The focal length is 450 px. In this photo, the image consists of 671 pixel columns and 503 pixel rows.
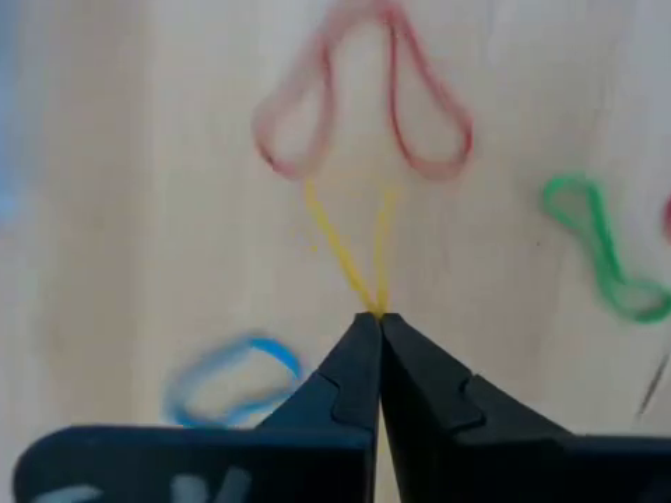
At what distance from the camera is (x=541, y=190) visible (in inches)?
7.36

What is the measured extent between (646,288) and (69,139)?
0.852 feet

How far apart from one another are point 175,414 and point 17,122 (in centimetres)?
15.9

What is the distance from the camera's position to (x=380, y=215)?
7.70 inches

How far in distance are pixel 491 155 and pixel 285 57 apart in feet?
0.30

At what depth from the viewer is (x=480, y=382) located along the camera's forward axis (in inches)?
2.74

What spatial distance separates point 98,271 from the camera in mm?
214

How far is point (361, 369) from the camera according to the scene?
0.245 ft

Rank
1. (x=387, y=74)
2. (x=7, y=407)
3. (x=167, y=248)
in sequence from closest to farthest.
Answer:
(x=387, y=74) → (x=167, y=248) → (x=7, y=407)

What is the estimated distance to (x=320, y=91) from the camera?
187 millimetres

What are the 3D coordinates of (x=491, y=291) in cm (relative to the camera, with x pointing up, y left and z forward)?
(-1.7, -6.7, 19.8)

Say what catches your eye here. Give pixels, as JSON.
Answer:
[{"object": "yellow band", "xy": [354, 277]}]

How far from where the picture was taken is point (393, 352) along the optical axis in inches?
3.28

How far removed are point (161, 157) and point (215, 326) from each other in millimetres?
82

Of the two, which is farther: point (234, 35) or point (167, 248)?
point (167, 248)

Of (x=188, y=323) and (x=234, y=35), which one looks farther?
(x=188, y=323)

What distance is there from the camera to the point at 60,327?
22.3cm

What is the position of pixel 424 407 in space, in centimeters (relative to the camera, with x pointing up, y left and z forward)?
(-2.3, -1.3, 6.6)
